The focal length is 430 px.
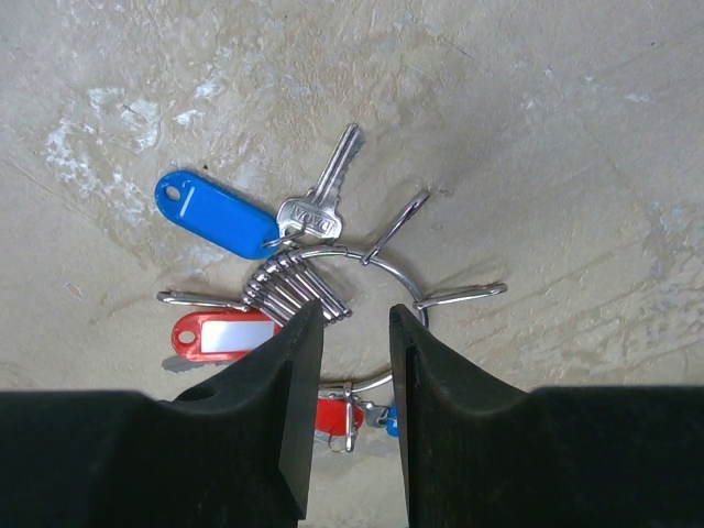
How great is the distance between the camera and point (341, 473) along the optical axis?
25.6 cm

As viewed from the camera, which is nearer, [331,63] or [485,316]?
[331,63]

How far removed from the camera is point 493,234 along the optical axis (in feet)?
0.572

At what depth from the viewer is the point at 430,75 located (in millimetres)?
142

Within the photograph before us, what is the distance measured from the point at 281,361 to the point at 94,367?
0.160 metres

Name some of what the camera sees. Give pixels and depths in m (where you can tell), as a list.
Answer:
- blue tag [215,215]: 0.161 m
- silver key [327,187]: 0.161 m
- keyring [397,270]
- red tag [226,336]: 0.181 m

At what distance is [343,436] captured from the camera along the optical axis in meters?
0.236

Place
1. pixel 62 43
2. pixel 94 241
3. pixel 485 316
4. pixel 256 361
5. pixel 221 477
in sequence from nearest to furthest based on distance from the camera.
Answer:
pixel 221 477, pixel 256 361, pixel 62 43, pixel 94 241, pixel 485 316

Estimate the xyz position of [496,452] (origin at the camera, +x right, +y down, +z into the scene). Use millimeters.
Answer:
(15, 20, 46)

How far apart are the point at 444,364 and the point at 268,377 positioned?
0.119 feet

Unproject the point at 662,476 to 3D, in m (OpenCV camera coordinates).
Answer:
(0.021, 0.015, 0.030)

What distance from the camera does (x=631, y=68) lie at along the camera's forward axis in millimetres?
143

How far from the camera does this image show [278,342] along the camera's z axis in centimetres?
10.5

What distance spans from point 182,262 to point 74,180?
0.157 feet

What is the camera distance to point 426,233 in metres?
0.173

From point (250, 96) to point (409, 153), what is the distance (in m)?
0.058

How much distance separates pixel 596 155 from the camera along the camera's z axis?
0.158 meters

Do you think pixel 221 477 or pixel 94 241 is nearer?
pixel 221 477
